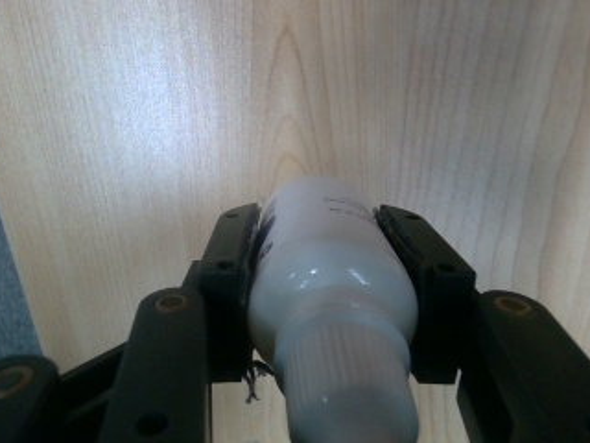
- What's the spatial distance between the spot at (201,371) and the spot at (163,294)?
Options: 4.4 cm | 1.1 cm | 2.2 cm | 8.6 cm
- 2.2 cm
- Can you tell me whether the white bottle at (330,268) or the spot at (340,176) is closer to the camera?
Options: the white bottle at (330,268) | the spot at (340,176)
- the white bottle at (330,268)
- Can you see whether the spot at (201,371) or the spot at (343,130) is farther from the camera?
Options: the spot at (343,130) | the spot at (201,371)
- the spot at (343,130)
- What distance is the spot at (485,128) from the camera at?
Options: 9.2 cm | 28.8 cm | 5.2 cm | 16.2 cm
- 16.2 cm
